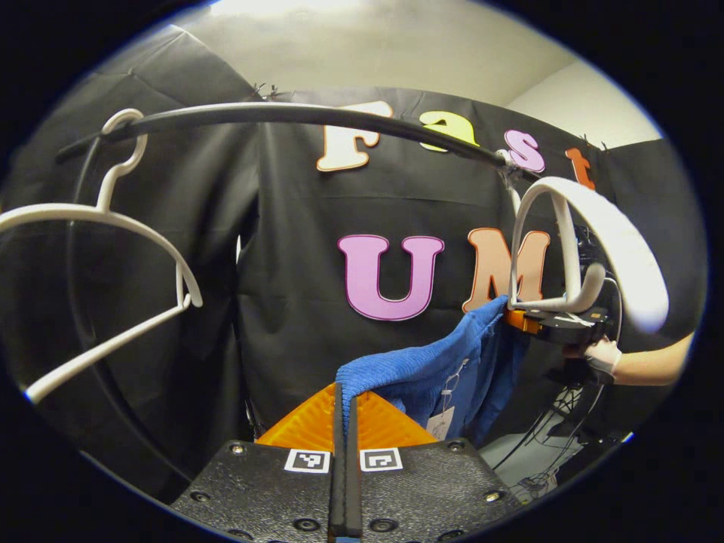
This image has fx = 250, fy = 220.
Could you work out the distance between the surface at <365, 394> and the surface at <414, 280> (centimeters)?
approximately 60.0 cm
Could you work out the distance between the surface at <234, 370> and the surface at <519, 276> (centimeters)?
approximately 99.1 cm
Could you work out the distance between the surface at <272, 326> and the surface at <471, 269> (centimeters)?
approximately 65.1 cm
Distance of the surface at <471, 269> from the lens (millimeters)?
approximately 667 mm
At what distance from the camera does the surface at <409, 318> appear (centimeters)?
approximately 72.5 cm
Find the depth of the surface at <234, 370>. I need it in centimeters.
approximately 66.0 cm
